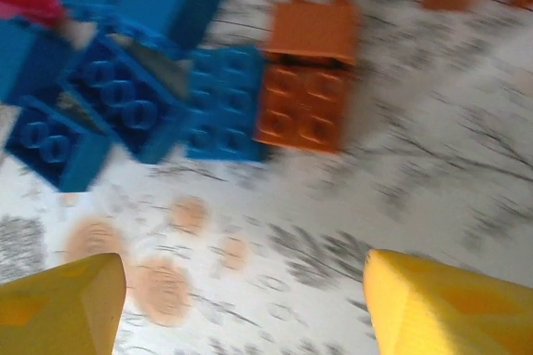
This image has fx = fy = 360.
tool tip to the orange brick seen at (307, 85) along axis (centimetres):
6.1
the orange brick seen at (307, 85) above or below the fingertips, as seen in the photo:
above
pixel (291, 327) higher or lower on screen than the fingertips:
lower
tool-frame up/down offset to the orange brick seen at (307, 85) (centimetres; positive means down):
-3.0
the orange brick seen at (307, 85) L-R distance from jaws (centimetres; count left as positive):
-2.5
